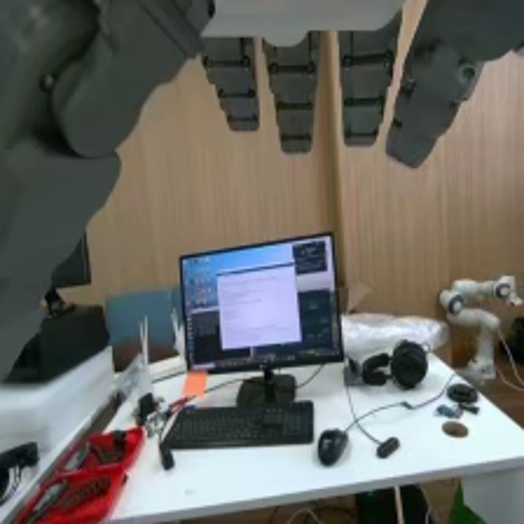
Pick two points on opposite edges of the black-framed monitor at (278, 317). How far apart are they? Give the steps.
Physical size ≈ 52.0 cm
Opposite edges: (186, 325), (338, 313)
Apparent size = sqrt((338 - 186)^2 + (325 - 313)^2) = 152 px
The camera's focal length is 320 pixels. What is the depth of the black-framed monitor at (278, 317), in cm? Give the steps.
Distance = focal length * physical size / apparent size = 320 * 52.0 / 152 = 109.5 cm
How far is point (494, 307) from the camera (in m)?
2.658
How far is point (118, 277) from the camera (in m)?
2.686
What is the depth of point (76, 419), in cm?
110.0
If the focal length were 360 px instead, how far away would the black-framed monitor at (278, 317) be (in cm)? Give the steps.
Distance = focal length * physical size / apparent size = 360 * 52.0 / 152 = 123.2 cm
